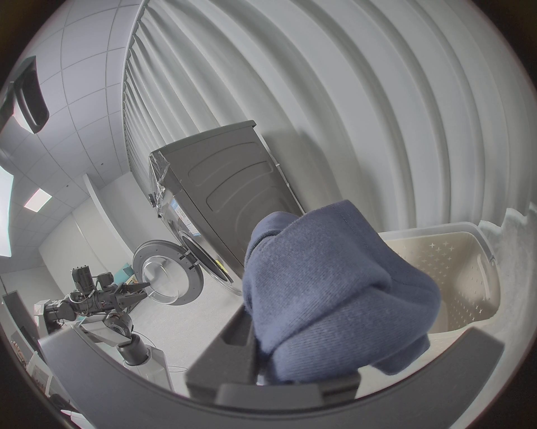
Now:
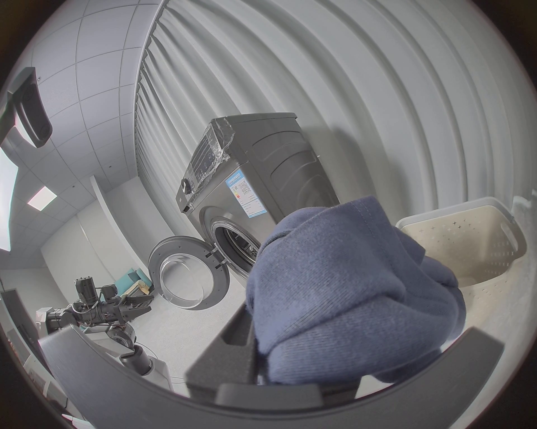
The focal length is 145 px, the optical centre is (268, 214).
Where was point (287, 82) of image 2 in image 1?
[253, 85]
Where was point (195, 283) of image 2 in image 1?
[172, 282]
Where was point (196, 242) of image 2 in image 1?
[171, 245]
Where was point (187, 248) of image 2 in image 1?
[163, 251]
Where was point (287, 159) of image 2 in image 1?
[230, 177]
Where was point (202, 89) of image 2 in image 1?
[178, 92]
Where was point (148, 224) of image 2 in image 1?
[142, 219]
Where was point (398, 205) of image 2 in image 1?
[371, 214]
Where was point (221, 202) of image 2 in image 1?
[175, 219]
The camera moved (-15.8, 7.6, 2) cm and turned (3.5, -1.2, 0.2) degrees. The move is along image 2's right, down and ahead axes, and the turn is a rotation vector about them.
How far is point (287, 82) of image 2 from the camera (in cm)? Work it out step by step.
Match in image 1: (253, 85)
Lens distortion: too large to triangulate
Estimated depth ≈ 56.4 cm
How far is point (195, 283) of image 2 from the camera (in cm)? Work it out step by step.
Match in image 1: (172, 282)
Lens distortion: too large to triangulate
Estimated depth ≈ 63.1 cm
